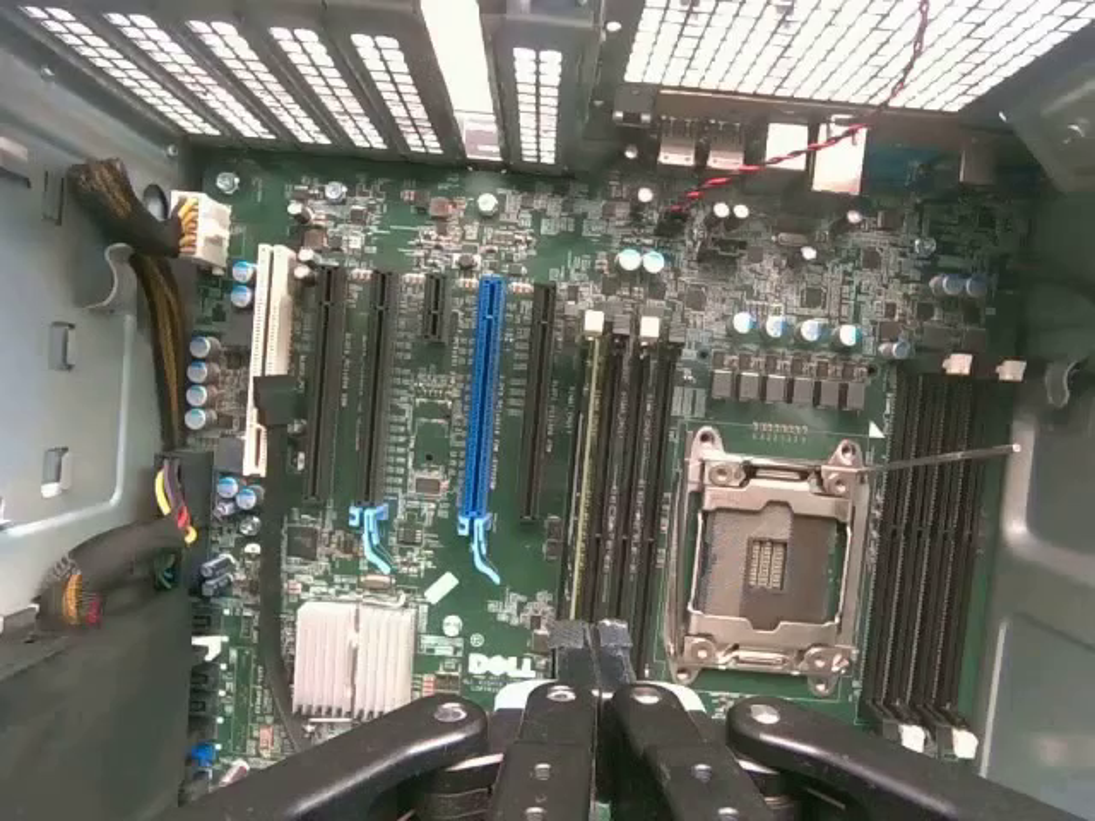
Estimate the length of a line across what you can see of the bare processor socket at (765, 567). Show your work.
True size ≈ 8.3 cm
Endpoints: (757, 671), (774, 460)
Size in pixels = √((774 − 757)² + (671 − 460)²) = 212 px
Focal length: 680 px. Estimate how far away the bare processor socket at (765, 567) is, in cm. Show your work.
Depth = focal length × true size ÷ size in pixels = 680 × 8.3 ÷ 212 = 26.6 cm
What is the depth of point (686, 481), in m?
0.245
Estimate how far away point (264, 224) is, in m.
0.259
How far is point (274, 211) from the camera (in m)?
0.259
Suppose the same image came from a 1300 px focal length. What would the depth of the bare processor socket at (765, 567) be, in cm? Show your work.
Depth = focal length × true size ÷ size in pixels = 1300 × 8.3 ÷ 212 = 50.9 cm
